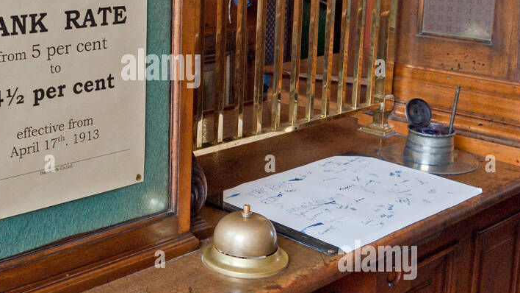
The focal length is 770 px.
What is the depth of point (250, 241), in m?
1.20
